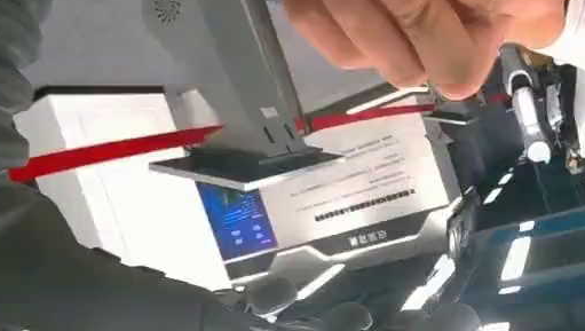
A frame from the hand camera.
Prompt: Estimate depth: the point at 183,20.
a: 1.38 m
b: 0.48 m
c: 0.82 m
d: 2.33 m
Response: a

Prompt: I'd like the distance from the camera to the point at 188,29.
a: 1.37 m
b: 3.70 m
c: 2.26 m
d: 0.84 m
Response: a

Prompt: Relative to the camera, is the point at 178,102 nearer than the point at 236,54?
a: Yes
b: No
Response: b

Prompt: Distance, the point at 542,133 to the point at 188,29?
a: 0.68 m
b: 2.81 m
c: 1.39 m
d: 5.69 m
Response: c

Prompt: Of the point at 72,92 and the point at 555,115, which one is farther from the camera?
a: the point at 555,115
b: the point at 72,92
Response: b

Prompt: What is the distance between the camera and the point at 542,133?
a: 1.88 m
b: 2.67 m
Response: a

